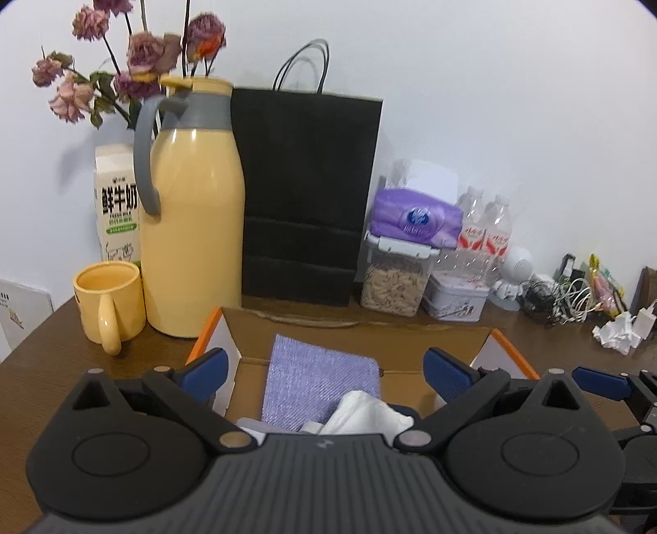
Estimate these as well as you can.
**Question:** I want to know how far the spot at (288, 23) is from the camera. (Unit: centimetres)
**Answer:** It's 41.7 centimetres away.

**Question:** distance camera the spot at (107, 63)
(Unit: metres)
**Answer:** 0.407 metres, roughly.

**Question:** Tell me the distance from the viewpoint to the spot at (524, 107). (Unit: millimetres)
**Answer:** Around 477 millimetres.

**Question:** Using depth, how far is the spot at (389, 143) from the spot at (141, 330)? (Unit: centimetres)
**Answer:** My estimate is 50.4 centimetres.

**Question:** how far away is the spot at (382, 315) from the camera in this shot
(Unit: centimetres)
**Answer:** Looks like 49.2 centimetres.

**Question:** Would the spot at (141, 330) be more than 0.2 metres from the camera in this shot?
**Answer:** yep

